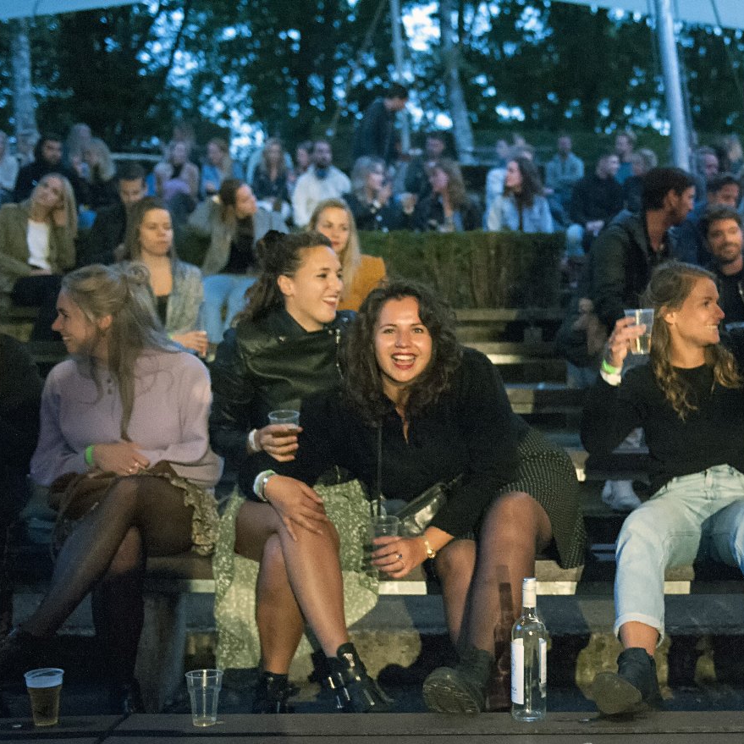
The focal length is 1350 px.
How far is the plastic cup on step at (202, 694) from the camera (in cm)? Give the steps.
Opposite edges: (204, 669), (204, 726)
Real size ≈ 16.0 cm
Size in pixels = 726 - 669 = 57 px
Distance = focal length · real size / size in pixels = 1350 · 16.0 / 57 = 378.9 cm
